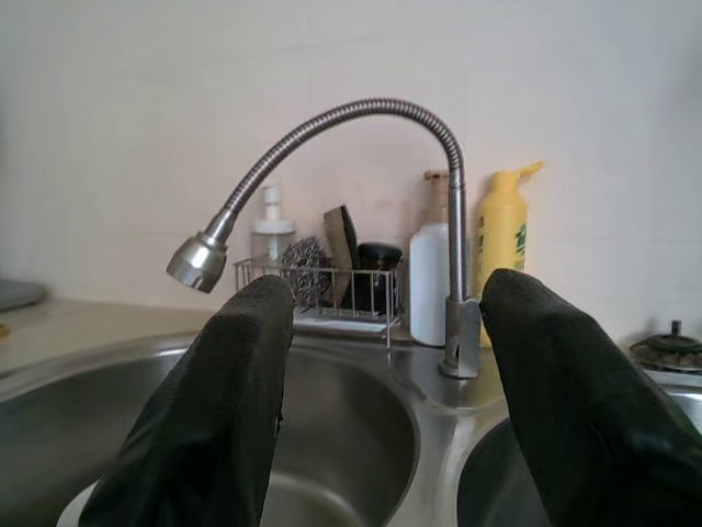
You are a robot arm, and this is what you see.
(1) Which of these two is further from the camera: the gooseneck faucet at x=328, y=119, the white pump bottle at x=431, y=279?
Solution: white pump bottle
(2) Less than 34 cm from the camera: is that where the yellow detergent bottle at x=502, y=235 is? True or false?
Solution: false
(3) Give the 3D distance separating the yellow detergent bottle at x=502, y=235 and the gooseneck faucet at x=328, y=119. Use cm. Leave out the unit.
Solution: 21.4
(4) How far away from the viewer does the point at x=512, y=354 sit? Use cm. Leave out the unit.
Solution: 8.4
